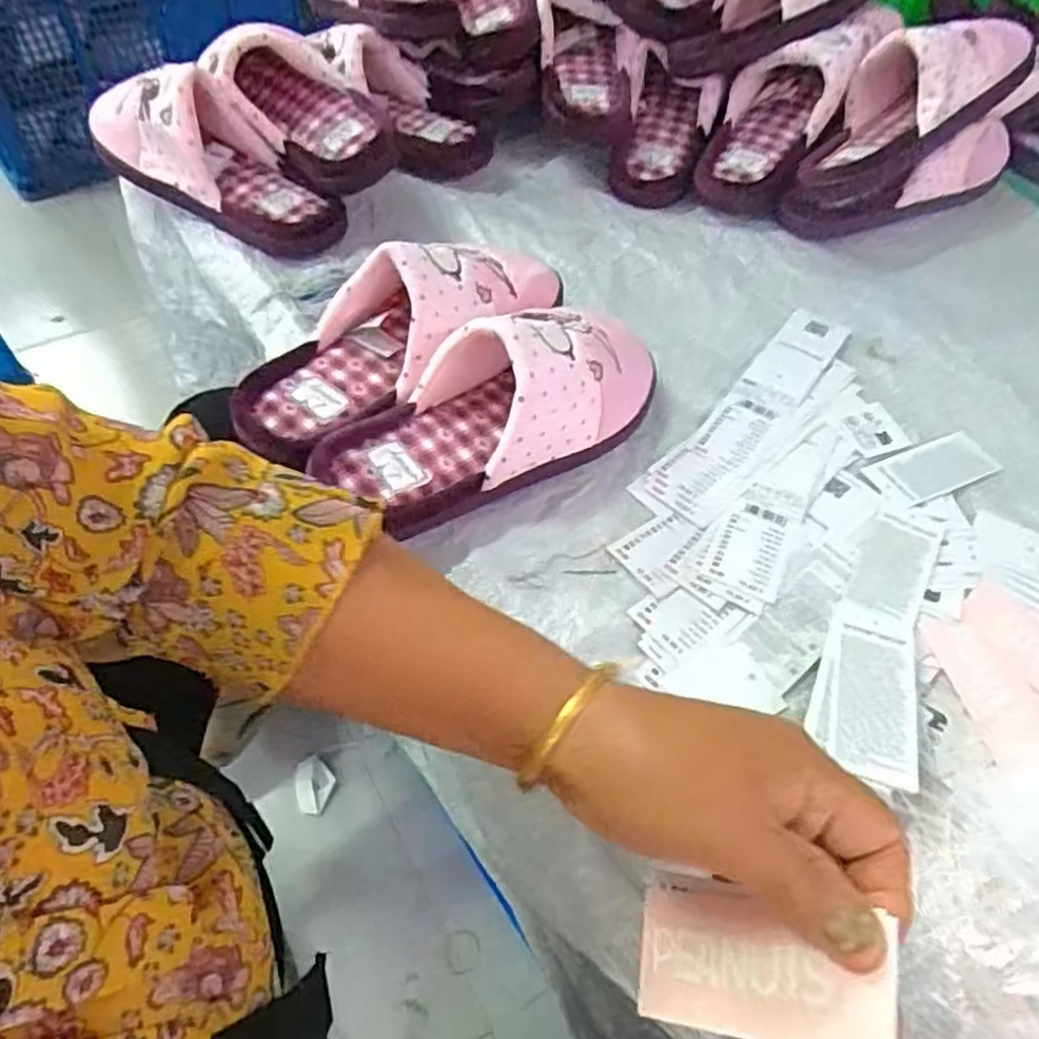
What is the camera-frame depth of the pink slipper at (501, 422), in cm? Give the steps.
Edges: (319, 480), (644, 345)
True size across the line of sight ~ 21.1 cm
Size in pixels = sqrt((644 - 319)**2 + (480 - 345)**2) = 352 px
Focal length ~ 730 px
Depth = focal length * true size / size in pixels = 730 * 21.1 / 352 = 43.8 cm
